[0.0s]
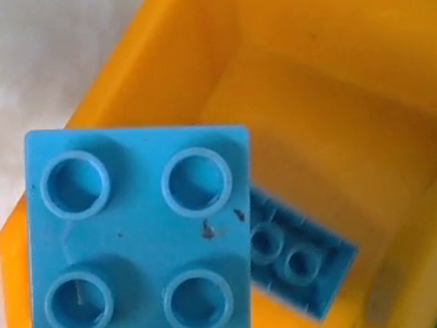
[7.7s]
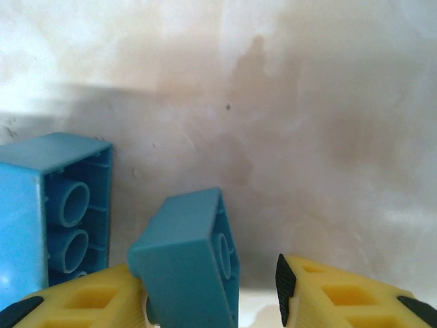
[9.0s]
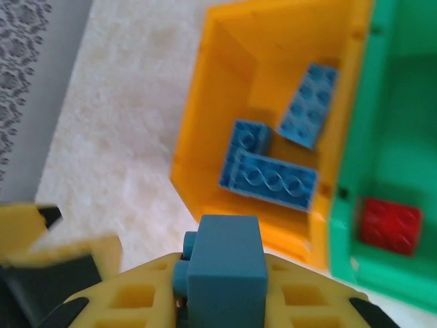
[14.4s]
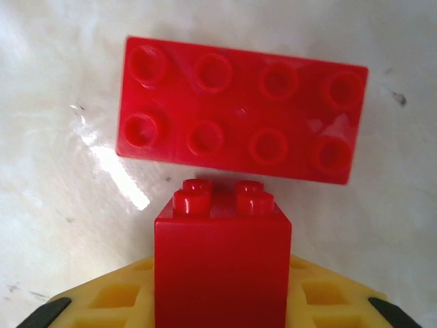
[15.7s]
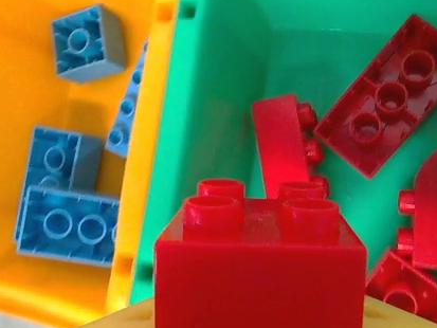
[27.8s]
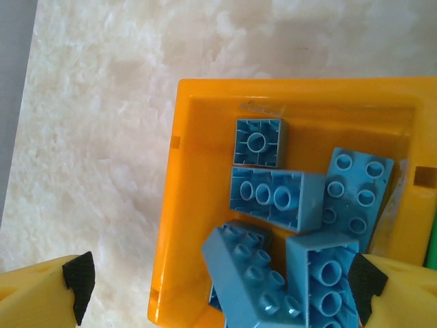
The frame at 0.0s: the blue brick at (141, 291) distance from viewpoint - 7.3 cm
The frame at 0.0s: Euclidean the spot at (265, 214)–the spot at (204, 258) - 12.7 cm
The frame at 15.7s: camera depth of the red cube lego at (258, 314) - 5.9 cm
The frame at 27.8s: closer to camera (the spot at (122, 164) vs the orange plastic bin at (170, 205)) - The orange plastic bin at (170, 205)
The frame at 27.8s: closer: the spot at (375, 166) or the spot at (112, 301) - The spot at (375, 166)
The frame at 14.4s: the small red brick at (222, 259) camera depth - 5.9 cm
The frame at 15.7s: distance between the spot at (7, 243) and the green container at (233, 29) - 16.6 cm
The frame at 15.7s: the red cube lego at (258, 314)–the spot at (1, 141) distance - 20.0 cm
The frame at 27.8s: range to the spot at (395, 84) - 9.7 cm
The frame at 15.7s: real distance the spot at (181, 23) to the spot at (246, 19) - 4.1 cm
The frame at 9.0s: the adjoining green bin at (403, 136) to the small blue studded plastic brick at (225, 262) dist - 18.7 cm
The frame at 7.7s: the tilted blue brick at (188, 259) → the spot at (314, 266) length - 4.1 cm
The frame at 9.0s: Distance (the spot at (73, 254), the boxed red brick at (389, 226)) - 18.9 cm
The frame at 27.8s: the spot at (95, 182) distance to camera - 31.0 cm
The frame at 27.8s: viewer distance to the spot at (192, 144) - 15.1 cm
